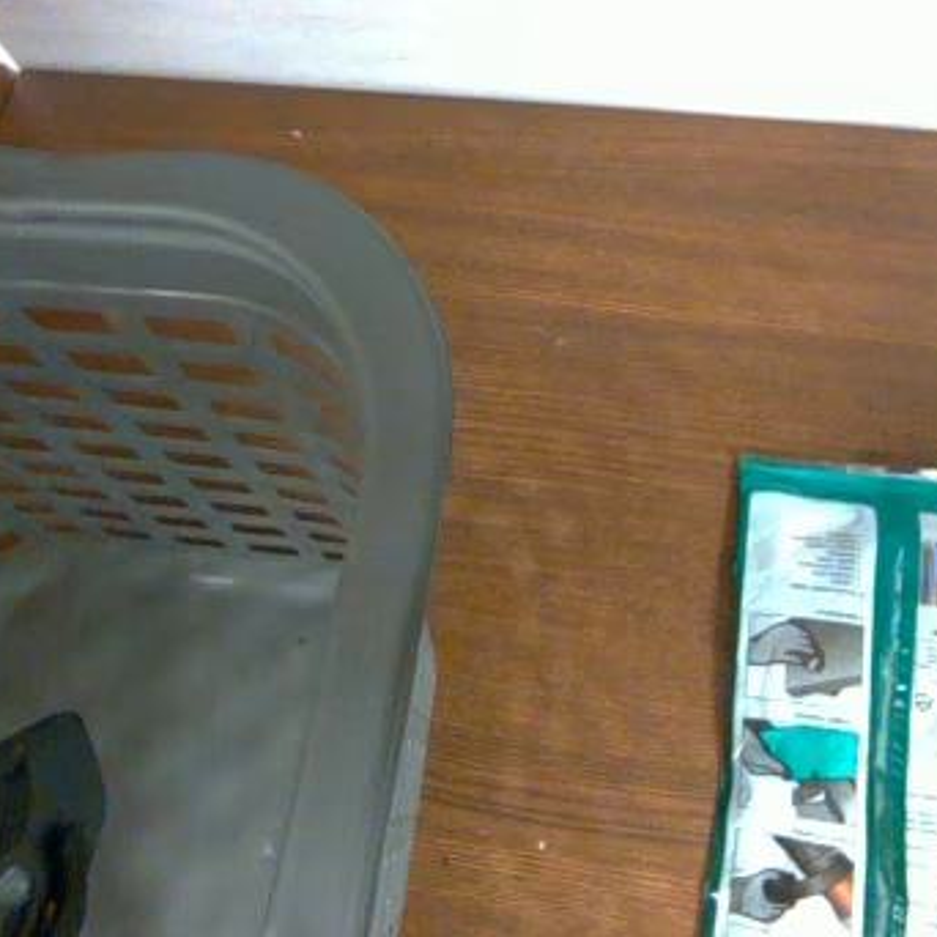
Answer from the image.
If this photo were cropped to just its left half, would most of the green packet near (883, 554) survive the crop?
no

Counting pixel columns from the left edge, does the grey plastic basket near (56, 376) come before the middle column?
yes

